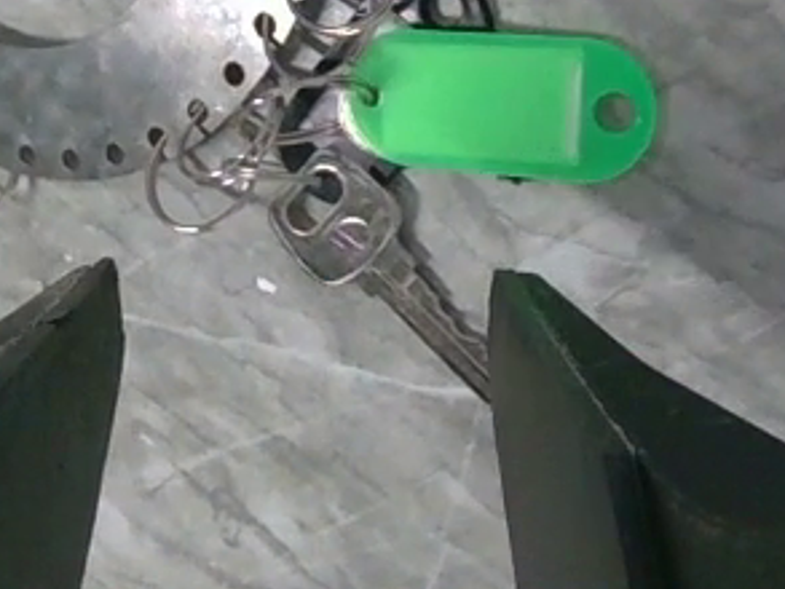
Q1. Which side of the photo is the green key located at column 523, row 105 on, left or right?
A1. Right

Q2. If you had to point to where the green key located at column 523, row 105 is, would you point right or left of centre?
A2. Right

